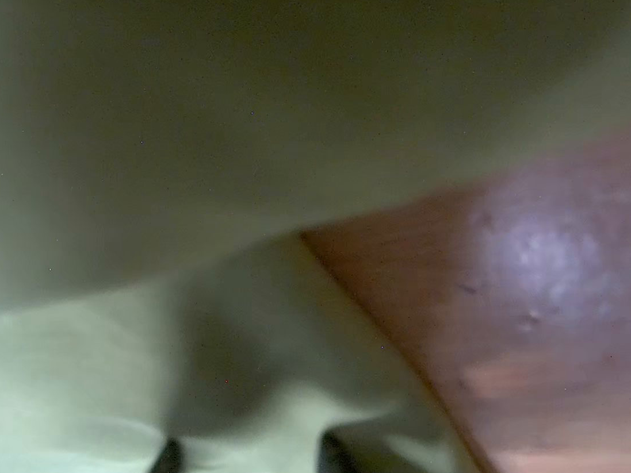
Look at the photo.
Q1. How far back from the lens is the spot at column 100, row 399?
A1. 3.4 inches

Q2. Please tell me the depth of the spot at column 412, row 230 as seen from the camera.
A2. 2.7 inches

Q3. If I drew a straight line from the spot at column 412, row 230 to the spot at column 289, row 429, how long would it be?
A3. 1.9 inches

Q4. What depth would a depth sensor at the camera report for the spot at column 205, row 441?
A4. 3.5 inches

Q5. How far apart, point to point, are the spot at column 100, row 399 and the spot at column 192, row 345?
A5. 1.3 inches

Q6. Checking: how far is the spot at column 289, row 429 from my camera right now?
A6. 3.3 inches

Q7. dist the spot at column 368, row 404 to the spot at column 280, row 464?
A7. 1.2 inches

